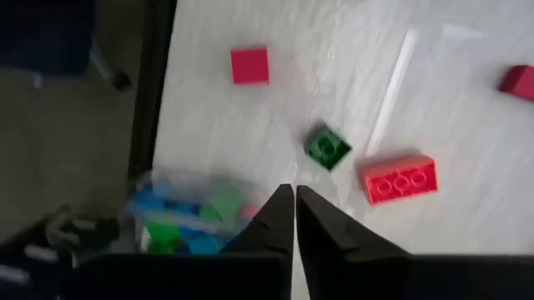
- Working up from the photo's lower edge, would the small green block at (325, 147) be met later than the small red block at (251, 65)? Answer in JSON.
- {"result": "no"}
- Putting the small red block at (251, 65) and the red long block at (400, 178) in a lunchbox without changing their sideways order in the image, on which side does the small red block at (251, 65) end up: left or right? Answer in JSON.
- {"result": "left"}
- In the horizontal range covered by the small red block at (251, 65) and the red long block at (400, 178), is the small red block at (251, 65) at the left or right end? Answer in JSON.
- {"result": "left"}
